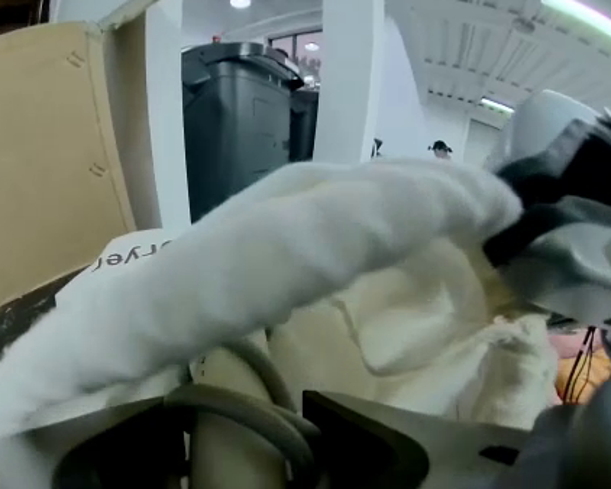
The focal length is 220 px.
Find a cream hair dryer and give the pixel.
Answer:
(232, 466)

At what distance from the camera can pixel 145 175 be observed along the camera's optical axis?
0.452 m

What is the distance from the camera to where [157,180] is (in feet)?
1.469

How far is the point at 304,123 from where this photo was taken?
1192 millimetres

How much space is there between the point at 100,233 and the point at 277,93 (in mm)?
879

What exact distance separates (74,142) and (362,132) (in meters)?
1.059

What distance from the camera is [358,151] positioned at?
1.030 metres

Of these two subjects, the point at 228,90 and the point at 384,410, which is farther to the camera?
the point at 228,90

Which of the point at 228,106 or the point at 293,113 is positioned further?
the point at 293,113

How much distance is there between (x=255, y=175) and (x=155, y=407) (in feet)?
2.849

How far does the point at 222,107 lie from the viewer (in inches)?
25.21

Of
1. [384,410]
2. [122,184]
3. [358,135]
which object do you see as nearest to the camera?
[384,410]

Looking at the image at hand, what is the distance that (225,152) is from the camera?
70.0 cm

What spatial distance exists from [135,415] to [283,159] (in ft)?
3.513

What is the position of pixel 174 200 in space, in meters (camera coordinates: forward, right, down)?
(0.510, -0.333, -0.130)

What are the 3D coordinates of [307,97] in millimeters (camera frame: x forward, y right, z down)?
(1128, 47, -786)

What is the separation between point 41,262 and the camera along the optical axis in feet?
0.455

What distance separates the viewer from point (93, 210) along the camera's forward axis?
0.189 meters
